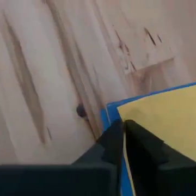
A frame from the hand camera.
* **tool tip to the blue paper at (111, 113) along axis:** 0.5 in
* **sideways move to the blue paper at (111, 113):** 0.4 in left
